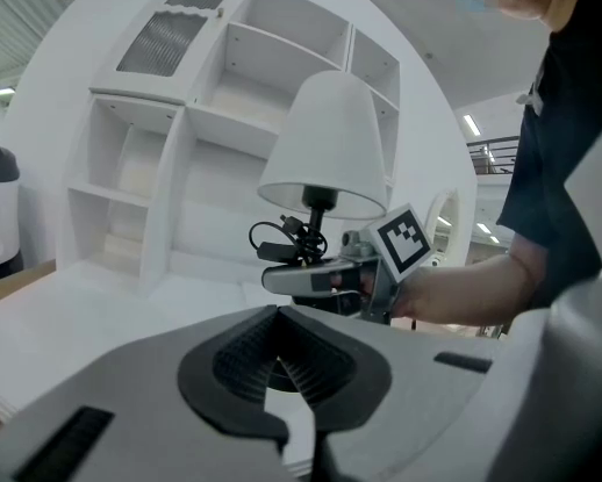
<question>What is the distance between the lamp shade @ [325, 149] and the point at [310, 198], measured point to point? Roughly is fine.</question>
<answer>Roughly 3 inches</answer>
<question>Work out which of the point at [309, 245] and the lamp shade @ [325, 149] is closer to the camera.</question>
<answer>The lamp shade @ [325, 149]</answer>
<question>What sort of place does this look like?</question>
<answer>A bright indoor space with white shelving</answer>
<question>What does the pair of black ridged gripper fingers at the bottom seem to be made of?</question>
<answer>Rubber or soft plastic</answer>
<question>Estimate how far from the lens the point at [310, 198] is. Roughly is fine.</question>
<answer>Roughly 8 inches</answer>
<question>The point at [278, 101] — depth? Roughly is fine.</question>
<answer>Roughly 23 inches</answer>
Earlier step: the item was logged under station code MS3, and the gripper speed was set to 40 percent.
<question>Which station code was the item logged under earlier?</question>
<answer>MS3</answer>
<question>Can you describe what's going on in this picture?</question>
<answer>A person in a dark short-sleeved top is using a hand-held gripper with a black-and-white square marker on it, next to a lamp with a bundled cord. Behind it is a tall white unit with empty shelves. The black fingers of another gripper show in the foreground.</answer>
